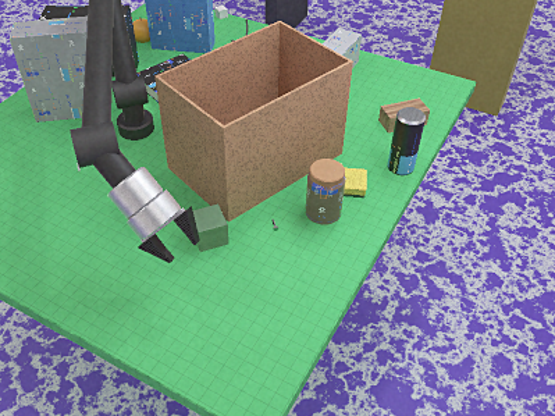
Q1. What depth does the camera see the block located at [210, 227] at? (Unit: cm) Round it.
A1. 107 cm

Q2. Okay, the can located at [405, 141] versus the box located at [178, 6]: which one's closer to the camera?
A2. the can

Q3. I want to know how far the spot at pixel [226, 127] is from the camera. (Unit: cm) Round it.
A3. 100 cm

Q4. Assess if the spot at pixel [157, 241] is at a larger distance from the camera than the spot at pixel [468, 29]. Return a boolean.
A4. false

Q5. So is the spot at pixel [212, 21] further from the camera than 70 cm, would you say? Return a boolean.
A5. true

Q6. How far off is the spot at pixel [202, 137] from whoever took this picture? (Unit: cm) Round it.
A6. 107 cm

Q7. Find the distance between the box located at [178, 6] and the block located at [210, 227]. (Unit: cm) Round it.
A7. 67 cm

